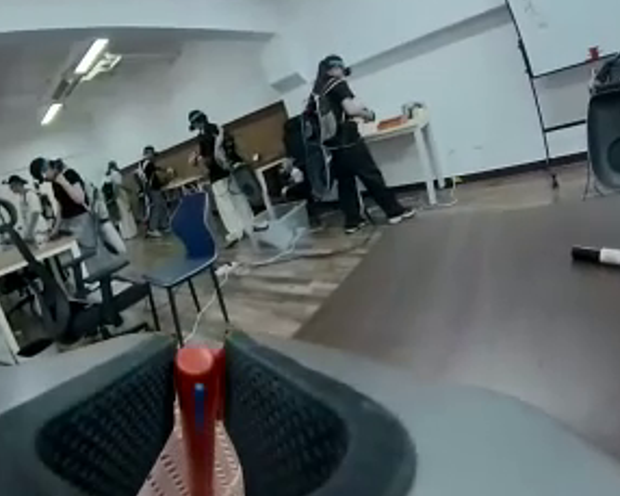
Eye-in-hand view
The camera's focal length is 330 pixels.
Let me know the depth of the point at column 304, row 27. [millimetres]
Roughly 3145 millimetres.

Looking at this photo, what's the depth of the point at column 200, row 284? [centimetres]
Roughly 270.6 centimetres.

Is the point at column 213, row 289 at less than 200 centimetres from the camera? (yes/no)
No.

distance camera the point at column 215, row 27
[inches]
Roughly 96.8 inches.

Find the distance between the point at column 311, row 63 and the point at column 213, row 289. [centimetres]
Roughly 262.9 centimetres.

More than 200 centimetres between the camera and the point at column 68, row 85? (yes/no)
Yes.

